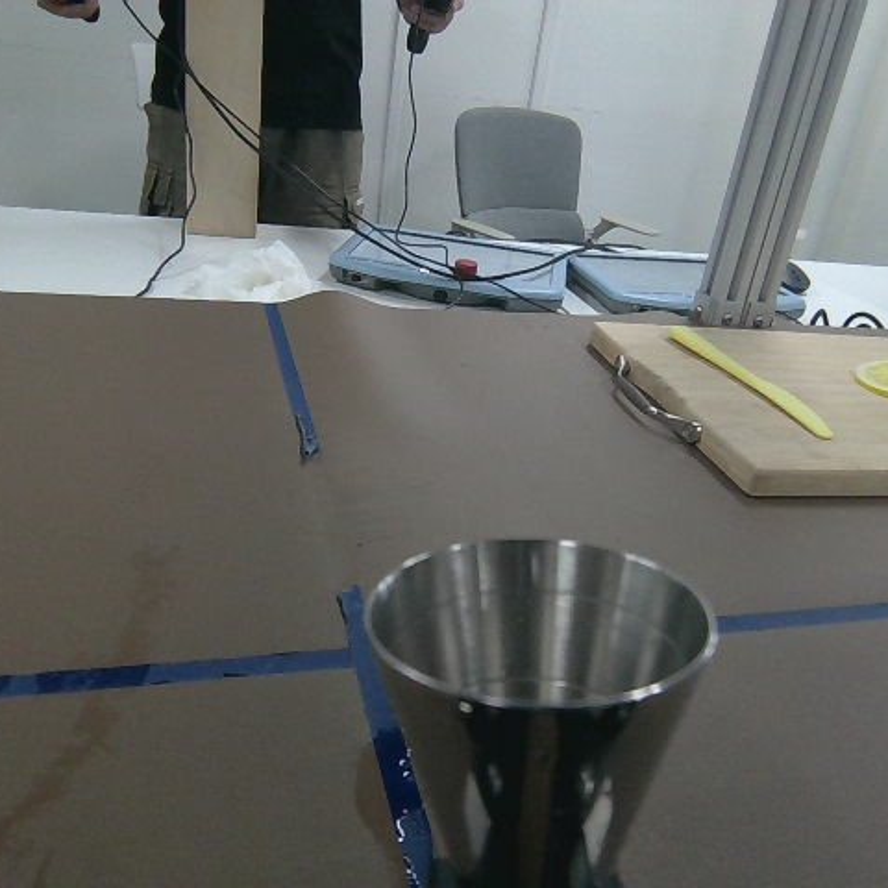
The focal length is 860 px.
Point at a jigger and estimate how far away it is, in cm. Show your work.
Location: (528, 750)
Edge pixels: (398, 714), (678, 714)
Size in the image = 678 - 398 = 280 px
True size: about 5.7 cm
Distance = focal length * true size / size in the image = 860 * 5.7 / 280 = 17.5 cm
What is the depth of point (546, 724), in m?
0.16
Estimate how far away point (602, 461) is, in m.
0.49
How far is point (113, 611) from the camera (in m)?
0.32
